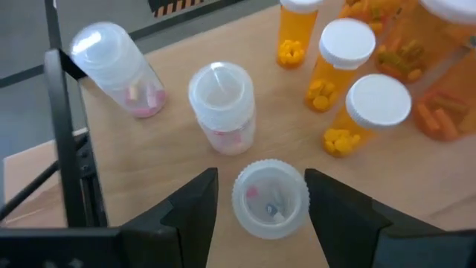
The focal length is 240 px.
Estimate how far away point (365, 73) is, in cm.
18.1
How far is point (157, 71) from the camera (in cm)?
19.2
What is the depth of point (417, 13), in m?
0.15
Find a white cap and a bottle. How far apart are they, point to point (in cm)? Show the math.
White cap: pixel (379, 99), depth ≈ 10.7 cm
Bottle: pixel (347, 37), depth ≈ 11.7 cm
Gap in the image plane ≈ 3.3 cm
Depth gap = 11.7 - 10.7 = 1.0 cm
Total distance = sqrt(gap in the image plane^2 + depth gap^2) = sqrt(3.3^2 + 1.0^2) = 3.4 cm
